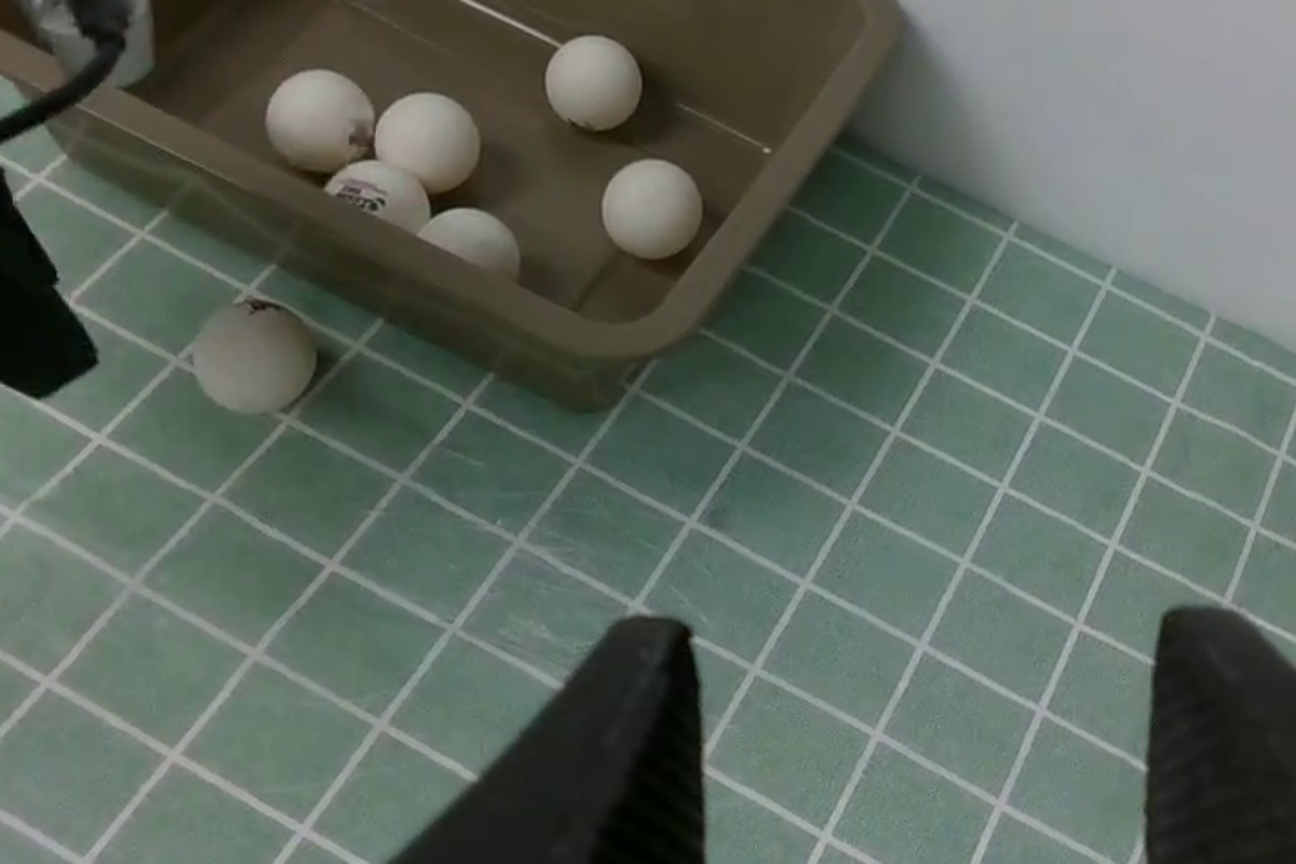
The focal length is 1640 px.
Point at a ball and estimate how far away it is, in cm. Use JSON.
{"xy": [650, 211], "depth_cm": 63.5}
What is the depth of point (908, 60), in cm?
69.7
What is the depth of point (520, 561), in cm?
58.0
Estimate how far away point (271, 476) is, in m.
0.579
